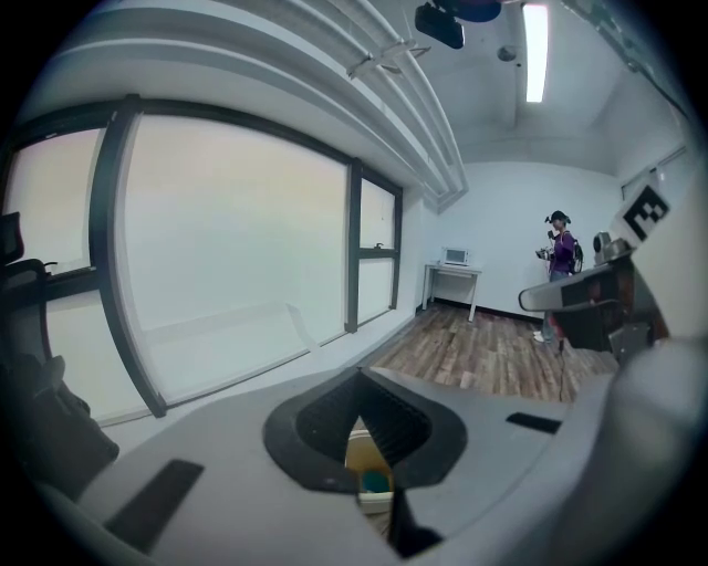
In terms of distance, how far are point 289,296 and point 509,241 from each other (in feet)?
10.369

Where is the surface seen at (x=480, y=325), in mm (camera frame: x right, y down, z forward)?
(1770, 588, 2041)

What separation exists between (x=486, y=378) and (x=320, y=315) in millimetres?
1538

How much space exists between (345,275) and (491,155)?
3198mm

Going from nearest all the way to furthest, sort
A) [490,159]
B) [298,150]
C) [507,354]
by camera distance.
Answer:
1. [298,150]
2. [507,354]
3. [490,159]

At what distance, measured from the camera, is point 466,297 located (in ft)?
8.759

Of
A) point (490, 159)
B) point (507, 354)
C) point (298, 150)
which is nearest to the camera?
point (298, 150)

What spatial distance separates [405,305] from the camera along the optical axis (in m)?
2.340

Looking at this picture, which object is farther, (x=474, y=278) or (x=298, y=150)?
(x=474, y=278)

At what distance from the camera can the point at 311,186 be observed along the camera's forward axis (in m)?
1.175

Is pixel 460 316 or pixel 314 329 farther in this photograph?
pixel 460 316

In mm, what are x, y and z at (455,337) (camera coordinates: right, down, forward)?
(1166, 634, 1773)

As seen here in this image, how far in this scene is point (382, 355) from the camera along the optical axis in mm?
1483

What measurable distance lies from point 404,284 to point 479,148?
2799 mm

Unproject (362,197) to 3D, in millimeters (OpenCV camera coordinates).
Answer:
(53, -902, 1601)

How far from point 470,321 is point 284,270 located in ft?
8.360

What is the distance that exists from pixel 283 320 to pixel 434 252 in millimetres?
2622

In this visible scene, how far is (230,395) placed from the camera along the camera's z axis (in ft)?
2.576

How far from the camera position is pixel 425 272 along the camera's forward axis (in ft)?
8.284

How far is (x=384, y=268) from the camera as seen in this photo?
7.076ft

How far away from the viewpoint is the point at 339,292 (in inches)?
62.85

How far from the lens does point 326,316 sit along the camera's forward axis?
1518 mm

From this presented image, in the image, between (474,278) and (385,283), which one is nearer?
(385,283)
